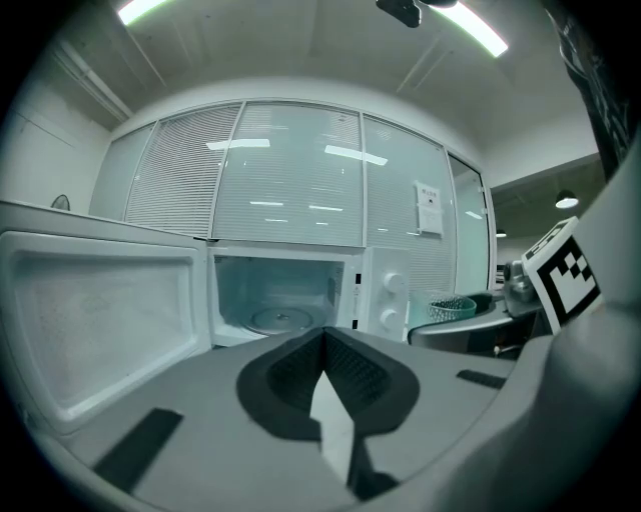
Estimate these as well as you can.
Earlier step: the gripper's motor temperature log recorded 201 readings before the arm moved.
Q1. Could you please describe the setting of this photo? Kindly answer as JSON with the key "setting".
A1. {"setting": "an indoor room with glass partition windows, blinds and ceiling lights"}

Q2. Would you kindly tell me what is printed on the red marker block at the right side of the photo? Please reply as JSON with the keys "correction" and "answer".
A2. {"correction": "The marker block is not red; it is black and white.", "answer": "It has a pattern of black and white squares."}

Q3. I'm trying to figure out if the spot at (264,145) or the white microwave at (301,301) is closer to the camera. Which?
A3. white microwave at (301,301)

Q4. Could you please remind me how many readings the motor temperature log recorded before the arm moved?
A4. 201 readings

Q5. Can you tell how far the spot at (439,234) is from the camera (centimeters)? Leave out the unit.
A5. 119.8

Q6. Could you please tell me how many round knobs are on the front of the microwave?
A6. There are two round knobs on the front of the microwave.

